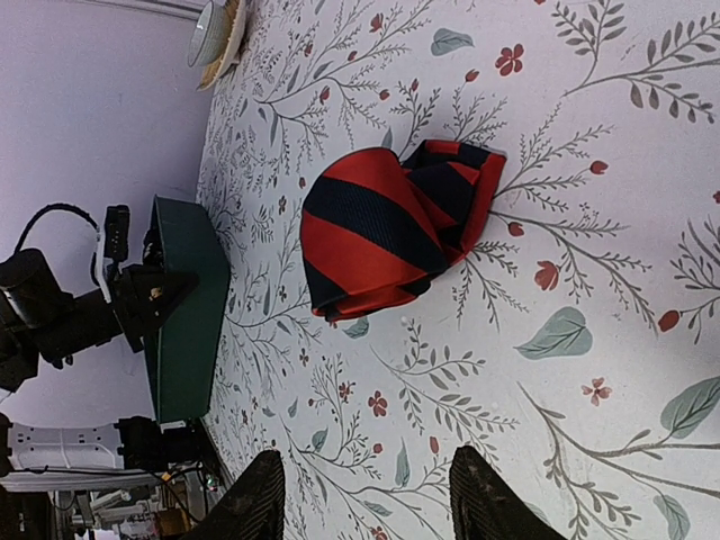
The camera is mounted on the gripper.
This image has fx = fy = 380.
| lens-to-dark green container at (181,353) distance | 0.459 meters |
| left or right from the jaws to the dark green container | Left |
